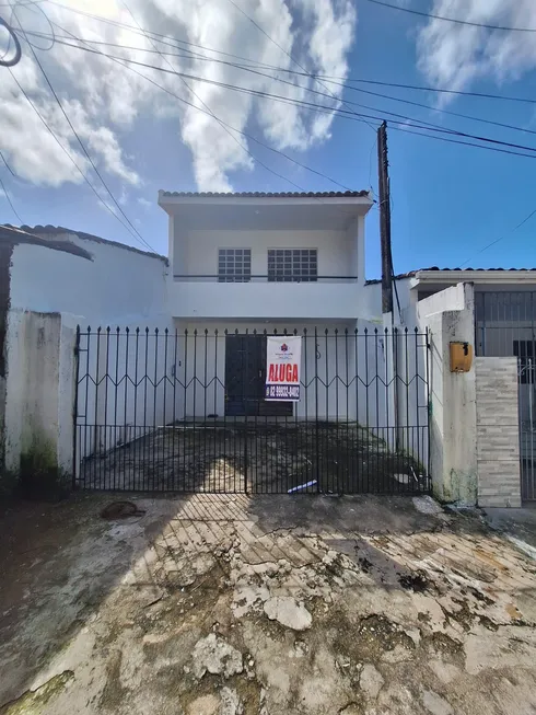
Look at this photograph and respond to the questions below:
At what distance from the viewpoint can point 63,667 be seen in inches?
77.7

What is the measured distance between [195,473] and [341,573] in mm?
3099

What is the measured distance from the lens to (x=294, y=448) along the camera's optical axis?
21.9ft

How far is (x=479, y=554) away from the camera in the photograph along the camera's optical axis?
121 inches

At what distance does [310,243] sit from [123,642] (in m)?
9.98

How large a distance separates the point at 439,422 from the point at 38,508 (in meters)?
5.42

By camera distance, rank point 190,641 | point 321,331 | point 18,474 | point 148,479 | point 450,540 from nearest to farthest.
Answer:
point 190,641, point 450,540, point 18,474, point 148,479, point 321,331

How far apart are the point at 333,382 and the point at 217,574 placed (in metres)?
7.10

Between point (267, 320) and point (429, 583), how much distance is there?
7.24 m

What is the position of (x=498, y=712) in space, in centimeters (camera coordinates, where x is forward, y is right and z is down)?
(171, 129, 198)

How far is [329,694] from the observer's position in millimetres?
1807

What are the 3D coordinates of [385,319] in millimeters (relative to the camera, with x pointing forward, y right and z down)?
(6941, 2676, -871)

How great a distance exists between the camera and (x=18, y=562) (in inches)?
118

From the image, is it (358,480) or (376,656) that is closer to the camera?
(376,656)

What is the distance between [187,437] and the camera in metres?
7.72

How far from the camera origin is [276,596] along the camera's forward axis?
8.28 ft

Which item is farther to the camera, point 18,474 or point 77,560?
point 18,474

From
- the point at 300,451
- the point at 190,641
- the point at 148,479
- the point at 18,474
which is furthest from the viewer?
the point at 300,451

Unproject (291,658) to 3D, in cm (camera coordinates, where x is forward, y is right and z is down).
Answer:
(202, 16, 199)

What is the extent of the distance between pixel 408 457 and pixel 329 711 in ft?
15.4

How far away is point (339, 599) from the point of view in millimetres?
2502

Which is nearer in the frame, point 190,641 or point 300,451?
point 190,641

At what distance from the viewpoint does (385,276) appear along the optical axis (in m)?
6.87
